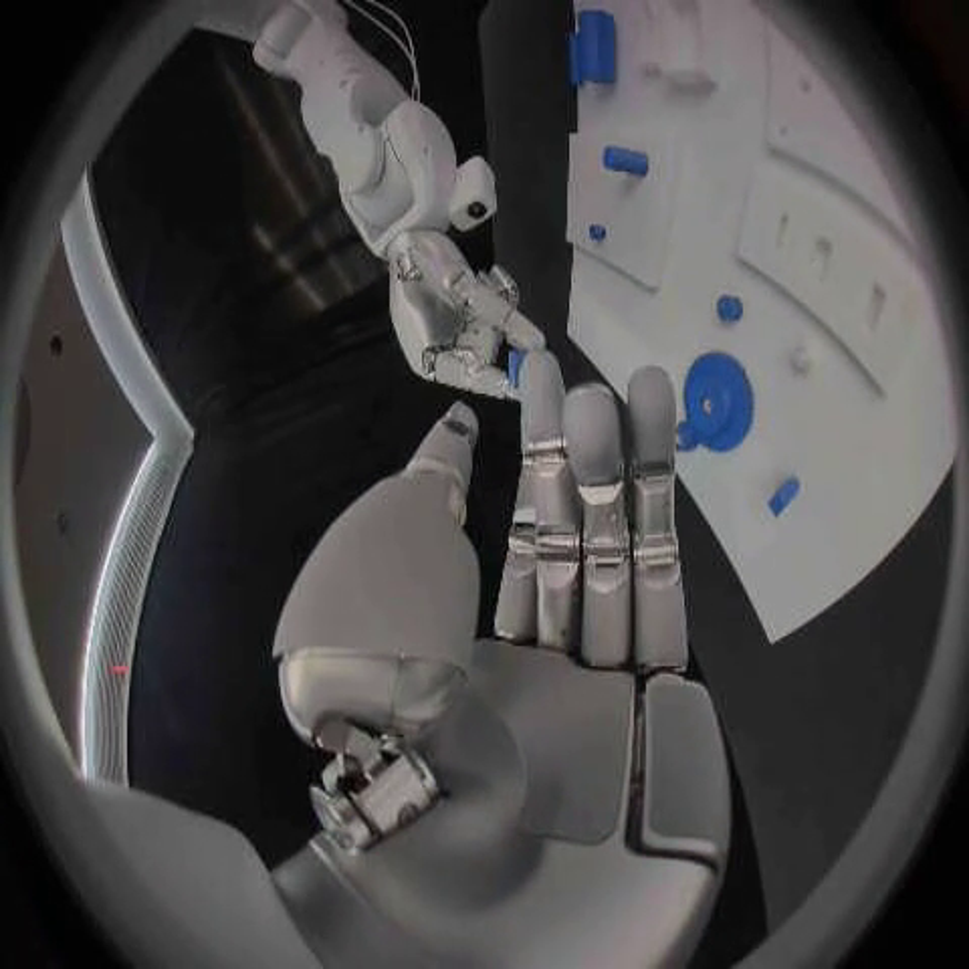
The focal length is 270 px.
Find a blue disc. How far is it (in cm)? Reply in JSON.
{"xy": [717, 394], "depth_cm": 14.8}
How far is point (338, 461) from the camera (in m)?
0.816
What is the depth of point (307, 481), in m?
0.778
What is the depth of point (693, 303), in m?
0.159
